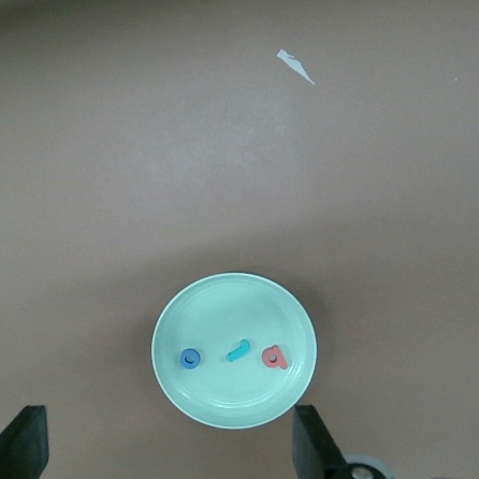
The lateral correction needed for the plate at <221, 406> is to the right.
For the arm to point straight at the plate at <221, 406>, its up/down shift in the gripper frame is 16 cm down.
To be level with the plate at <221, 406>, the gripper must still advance 35 cm.
